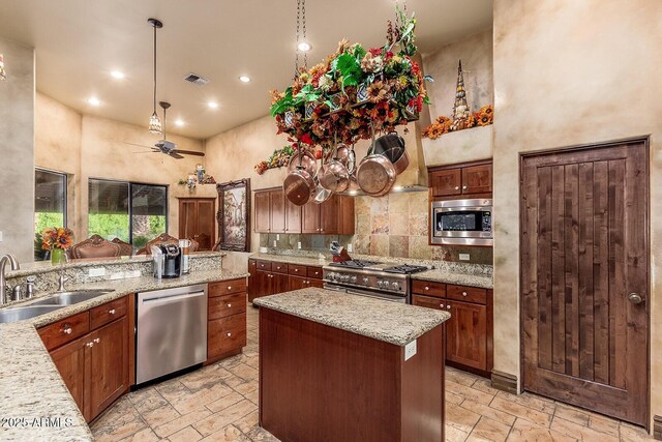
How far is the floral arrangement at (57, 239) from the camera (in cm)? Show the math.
Edges: (41, 238), (73, 238)
Physical span ≈ 27.4 cm
Span in pixels = 73 - 41 = 32 px
Focal length ≈ 330 px
Distance from the camera = focal length × physical span / span in pixels = 330 × 27.4 / 32 = 282.6 cm
